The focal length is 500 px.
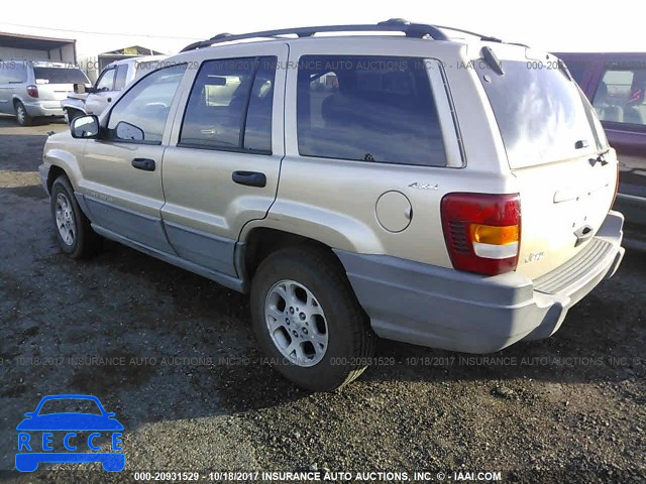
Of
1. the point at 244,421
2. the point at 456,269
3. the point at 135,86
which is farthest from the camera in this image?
the point at 135,86

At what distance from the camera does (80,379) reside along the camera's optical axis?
2932 millimetres

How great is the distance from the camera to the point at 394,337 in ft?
8.12

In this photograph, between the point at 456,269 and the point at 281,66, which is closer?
the point at 456,269

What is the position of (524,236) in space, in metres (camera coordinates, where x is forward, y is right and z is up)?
(2.20, 0.89, 0.02)

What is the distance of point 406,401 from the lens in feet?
9.21

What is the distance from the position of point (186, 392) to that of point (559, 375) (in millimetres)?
2245

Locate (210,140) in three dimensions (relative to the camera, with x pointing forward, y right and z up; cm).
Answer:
(317, -72, 65)

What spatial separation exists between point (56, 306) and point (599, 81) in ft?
17.2

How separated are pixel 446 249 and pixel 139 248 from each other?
2657 millimetres

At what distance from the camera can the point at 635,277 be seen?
4.46 meters

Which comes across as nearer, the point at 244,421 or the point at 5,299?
the point at 244,421

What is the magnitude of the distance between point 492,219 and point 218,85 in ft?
6.64

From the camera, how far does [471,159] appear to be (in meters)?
2.16

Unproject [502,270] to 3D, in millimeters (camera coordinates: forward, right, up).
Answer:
(2186, 788, -127)

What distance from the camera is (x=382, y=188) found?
90.8 inches

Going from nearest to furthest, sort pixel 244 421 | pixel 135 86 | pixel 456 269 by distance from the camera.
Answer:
1. pixel 456 269
2. pixel 244 421
3. pixel 135 86

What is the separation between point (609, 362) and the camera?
319cm

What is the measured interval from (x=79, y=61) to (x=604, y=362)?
104ft

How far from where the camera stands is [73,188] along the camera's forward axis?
4441 millimetres

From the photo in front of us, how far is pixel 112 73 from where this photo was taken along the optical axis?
433 inches

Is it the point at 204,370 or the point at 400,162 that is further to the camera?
the point at 204,370

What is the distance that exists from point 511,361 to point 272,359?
5.04 feet
